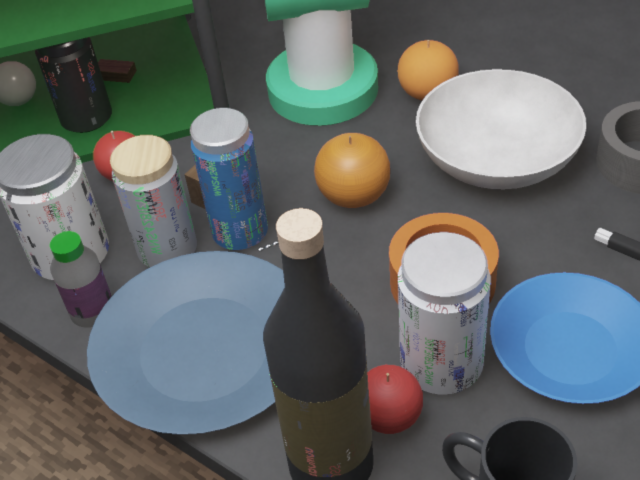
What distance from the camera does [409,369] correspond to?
2.817 feet

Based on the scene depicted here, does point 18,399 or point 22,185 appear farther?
point 18,399

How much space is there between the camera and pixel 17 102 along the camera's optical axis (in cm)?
118.2

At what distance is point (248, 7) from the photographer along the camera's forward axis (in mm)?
1343

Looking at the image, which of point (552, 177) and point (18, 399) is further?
point (18, 399)

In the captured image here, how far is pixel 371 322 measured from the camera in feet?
3.06

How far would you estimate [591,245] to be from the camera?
3.211 ft

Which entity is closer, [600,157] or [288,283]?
[288,283]

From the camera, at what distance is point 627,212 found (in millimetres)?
1007

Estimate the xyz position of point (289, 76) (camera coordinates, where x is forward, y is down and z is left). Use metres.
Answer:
(1.164, -0.204, 0.038)

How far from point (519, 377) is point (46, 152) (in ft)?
1.67

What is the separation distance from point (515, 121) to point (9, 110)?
64.0 cm

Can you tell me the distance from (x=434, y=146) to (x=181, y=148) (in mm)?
308

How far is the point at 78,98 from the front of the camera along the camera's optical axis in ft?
3.65

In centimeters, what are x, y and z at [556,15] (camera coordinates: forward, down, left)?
(127.0, -30.6, -32.2)

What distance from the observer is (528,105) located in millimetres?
1107

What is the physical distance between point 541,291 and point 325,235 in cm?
24.1
